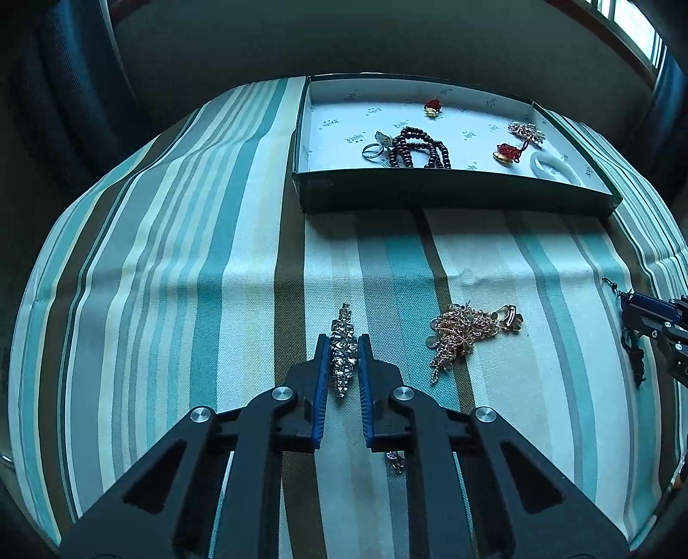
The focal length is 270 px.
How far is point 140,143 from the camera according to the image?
0.51m

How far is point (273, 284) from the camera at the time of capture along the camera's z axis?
14.8cm

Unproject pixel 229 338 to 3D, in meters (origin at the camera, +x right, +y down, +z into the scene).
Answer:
(-0.063, 0.033, 0.134)

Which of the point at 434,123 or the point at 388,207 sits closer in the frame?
the point at 388,207

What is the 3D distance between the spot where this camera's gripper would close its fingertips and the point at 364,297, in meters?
0.03

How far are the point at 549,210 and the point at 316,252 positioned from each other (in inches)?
8.01

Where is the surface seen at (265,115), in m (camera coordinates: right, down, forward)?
(-0.104, -0.220, 0.296)

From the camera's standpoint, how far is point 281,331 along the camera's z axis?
0.14 meters

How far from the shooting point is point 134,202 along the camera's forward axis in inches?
7.90

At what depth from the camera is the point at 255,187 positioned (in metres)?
0.19

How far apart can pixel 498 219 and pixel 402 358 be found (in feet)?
0.43

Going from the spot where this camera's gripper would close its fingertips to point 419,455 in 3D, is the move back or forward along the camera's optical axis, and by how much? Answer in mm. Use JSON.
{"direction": "back", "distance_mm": 81}

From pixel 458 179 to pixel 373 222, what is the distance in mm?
64

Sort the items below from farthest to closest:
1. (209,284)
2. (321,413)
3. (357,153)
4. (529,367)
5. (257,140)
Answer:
(257,140)
(357,153)
(209,284)
(529,367)
(321,413)

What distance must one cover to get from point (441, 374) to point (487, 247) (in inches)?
3.63

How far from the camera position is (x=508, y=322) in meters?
0.13

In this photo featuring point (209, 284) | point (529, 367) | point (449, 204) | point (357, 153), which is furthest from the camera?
point (357, 153)

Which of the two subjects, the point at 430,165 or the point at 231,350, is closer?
the point at 231,350

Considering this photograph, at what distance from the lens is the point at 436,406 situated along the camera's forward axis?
0.07m

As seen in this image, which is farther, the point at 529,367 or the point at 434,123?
the point at 434,123

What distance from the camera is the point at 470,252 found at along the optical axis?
0.16 metres

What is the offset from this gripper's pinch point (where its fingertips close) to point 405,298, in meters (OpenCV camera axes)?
(0.034, -0.024, 0.013)

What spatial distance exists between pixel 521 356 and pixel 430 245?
3.52 inches

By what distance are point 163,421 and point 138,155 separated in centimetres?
41.4

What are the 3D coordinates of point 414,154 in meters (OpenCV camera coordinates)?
(0.063, -0.110, 0.210)

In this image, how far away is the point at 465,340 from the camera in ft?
0.40

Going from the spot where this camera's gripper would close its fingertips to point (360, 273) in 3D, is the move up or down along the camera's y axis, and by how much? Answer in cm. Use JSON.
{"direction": "up", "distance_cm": 3.8}
